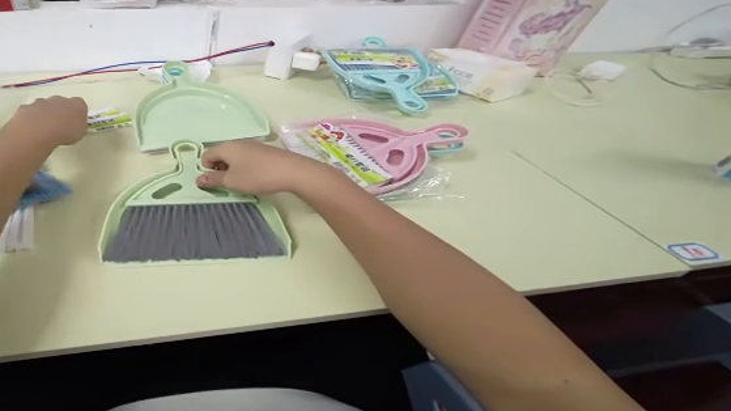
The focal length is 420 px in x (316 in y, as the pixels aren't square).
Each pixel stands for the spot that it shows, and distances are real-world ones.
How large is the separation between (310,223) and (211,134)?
19.2cm

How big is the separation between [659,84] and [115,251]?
111.1 centimetres

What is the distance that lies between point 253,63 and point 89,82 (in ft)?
1.024

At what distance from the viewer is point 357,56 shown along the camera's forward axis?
707mm

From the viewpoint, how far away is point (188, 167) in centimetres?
42.9

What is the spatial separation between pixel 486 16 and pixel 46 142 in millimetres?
815

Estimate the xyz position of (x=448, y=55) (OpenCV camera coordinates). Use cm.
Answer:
(14.2, -35.1, 80.2)

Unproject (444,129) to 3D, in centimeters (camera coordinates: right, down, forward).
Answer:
(9.0, -12.5, 57.3)

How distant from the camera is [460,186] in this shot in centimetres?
58.7

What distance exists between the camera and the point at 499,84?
30.66 inches

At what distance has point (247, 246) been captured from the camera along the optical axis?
0.388 metres

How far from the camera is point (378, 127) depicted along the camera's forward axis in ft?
1.822

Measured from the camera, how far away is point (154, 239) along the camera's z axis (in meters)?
0.361

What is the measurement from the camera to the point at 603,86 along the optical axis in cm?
97.5

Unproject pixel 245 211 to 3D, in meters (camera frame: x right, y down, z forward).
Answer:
(-0.115, 0.011, 0.416)

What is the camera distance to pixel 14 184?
10.16 inches

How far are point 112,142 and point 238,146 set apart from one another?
0.250 meters
